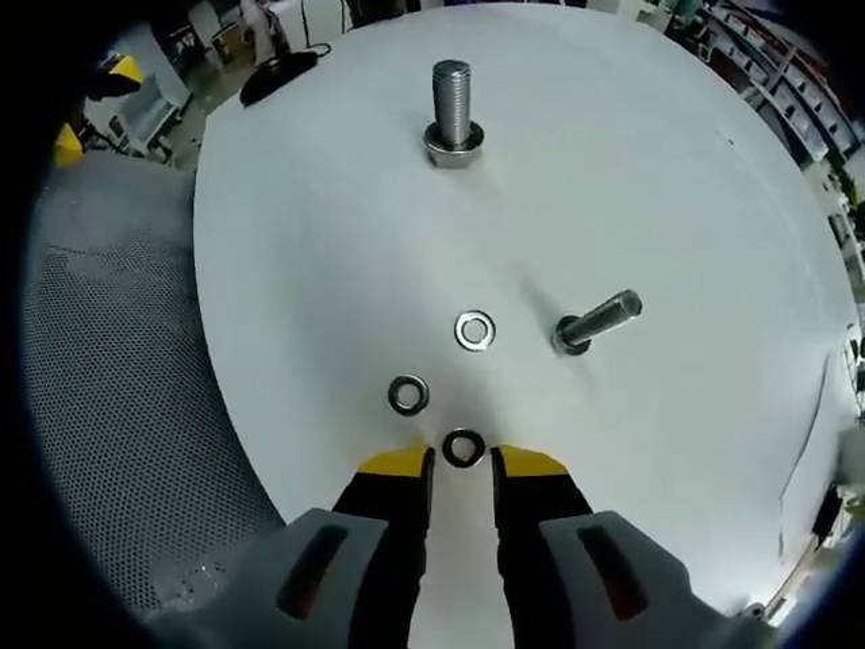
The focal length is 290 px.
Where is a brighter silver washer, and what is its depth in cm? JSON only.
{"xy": [476, 344], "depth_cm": 13.3}
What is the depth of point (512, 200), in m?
0.15
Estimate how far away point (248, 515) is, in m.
0.11
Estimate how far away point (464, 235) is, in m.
0.15
